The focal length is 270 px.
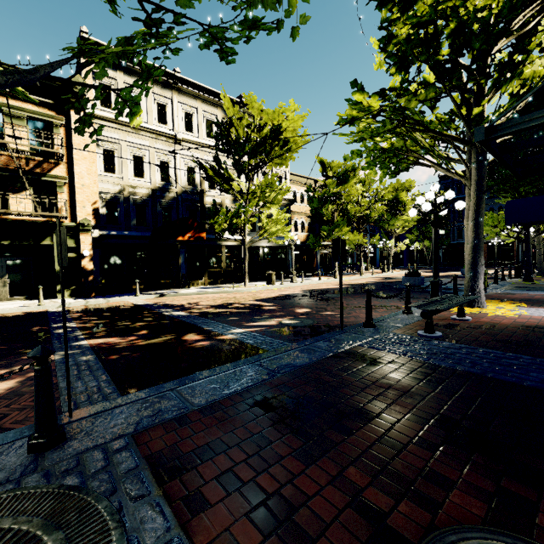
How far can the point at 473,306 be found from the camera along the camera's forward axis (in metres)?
7.93

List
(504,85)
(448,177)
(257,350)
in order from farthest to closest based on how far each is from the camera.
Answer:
1. (448,177)
2. (504,85)
3. (257,350)

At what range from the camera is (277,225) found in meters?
18.3

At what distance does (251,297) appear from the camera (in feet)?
43.8

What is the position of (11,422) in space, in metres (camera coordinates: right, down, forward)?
(-2.91, 1.68, 3.04)

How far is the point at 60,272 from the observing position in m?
2.80

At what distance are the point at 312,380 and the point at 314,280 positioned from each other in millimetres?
18882

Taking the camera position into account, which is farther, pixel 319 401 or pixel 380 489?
pixel 319 401

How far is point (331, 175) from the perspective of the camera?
22422 mm

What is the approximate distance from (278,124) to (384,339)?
12957mm

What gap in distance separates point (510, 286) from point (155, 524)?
17247 millimetres

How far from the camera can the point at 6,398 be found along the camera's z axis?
3627 mm

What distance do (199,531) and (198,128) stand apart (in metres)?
21.9

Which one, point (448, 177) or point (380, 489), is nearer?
point (380, 489)

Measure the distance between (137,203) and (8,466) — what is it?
56.1 feet

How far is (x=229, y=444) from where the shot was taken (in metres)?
2.38

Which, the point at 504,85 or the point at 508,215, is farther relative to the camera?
the point at 508,215

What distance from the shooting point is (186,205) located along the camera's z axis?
1892 centimetres

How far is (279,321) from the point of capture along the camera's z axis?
7.72 metres

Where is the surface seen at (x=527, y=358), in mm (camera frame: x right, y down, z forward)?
(3786, 1279, 4031)

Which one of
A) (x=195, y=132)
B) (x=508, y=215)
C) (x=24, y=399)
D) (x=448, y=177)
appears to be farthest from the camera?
(x=448, y=177)

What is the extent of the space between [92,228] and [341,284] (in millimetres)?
15187

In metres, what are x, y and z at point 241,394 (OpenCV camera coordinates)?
(-0.36, 1.48, 3.27)
